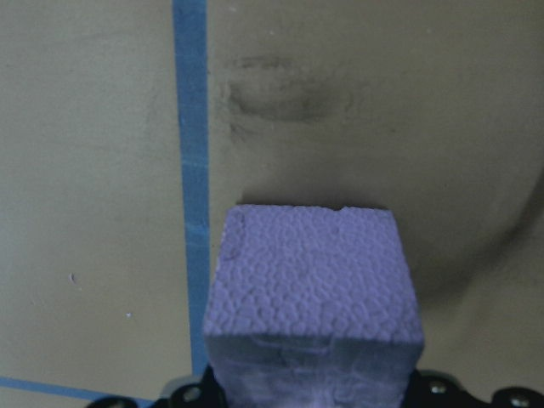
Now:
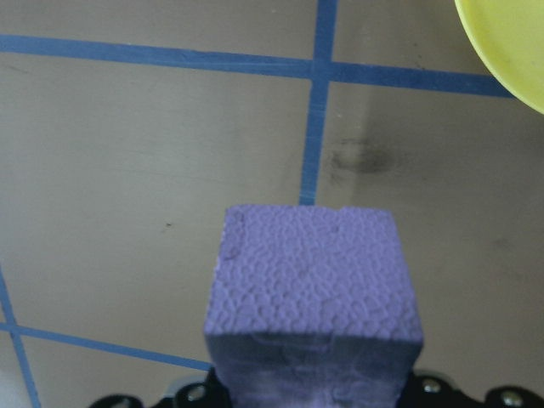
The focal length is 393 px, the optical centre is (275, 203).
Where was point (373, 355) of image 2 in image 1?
on the gripper
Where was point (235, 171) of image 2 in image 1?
[64, 121]
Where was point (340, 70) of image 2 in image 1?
out of view
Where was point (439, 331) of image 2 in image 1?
hidden
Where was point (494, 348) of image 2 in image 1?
[486, 373]
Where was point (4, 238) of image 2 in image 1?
out of view
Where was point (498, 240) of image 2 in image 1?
[510, 230]
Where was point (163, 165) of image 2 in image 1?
out of view
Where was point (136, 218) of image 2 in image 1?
out of view
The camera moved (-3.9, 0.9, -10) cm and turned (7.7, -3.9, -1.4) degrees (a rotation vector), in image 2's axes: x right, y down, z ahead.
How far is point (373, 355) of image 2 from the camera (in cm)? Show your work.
In image 1: it moves with the camera, so can't triangulate
Depth ~ 10.4 cm
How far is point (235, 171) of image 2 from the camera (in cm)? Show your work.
In image 1: (64, 121)
Lens distortion: small
Without the rotation = (64, 121) rotated by (-7.7, 3.9, 1.4) degrees = (102, 172)
Shift in x = 102 - 235 = -133 px
Pixels from centre = 102 - 275 = -173 px
Depth = (focal length * move right - pixels from centre * move ahead) / shift = (393 * (-3.9) - (-173) * (-10)) / (-133) = (-1532.7 - 1730) / (-133) = -3262.7 / (-133) = 24.5 cm
